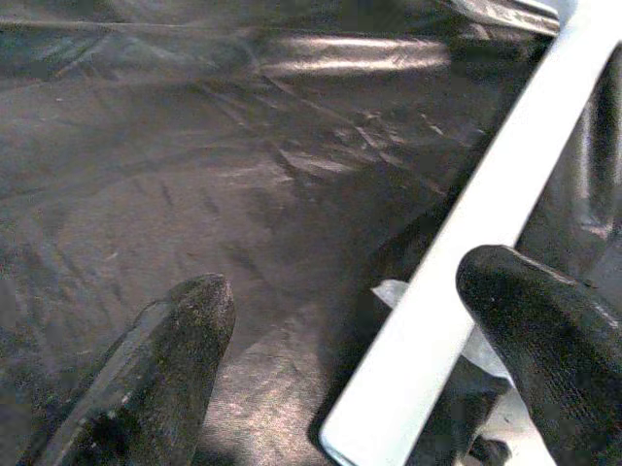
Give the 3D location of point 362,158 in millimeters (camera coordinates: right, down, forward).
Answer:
(27, -43, 221)

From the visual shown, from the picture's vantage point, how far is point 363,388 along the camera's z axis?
0.490ft

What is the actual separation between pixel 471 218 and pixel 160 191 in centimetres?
14.9

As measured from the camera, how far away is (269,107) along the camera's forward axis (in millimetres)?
239

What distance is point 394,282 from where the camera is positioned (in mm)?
182

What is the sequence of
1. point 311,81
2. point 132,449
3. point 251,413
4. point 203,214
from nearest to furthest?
point 132,449 < point 251,413 < point 203,214 < point 311,81

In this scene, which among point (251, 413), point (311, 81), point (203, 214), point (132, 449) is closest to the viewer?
point (132, 449)

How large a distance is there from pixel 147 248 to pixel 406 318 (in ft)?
0.377

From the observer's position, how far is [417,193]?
21.1 centimetres

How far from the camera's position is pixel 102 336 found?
14.9cm

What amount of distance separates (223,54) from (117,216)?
5.72 inches

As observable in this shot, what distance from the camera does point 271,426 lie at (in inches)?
5.65

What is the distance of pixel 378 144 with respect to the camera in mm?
229

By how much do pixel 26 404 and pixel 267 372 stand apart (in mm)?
83

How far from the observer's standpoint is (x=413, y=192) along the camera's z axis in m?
0.211

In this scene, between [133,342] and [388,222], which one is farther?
[388,222]

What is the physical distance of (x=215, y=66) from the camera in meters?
0.257

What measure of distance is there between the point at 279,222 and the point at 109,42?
182mm

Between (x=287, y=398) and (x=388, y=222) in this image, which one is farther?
(x=388, y=222)

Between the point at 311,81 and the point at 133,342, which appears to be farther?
the point at 311,81

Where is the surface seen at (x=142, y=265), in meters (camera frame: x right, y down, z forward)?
(-0.073, 0.013, 0.166)

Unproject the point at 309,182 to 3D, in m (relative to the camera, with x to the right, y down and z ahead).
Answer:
(-0.002, -0.027, 0.207)
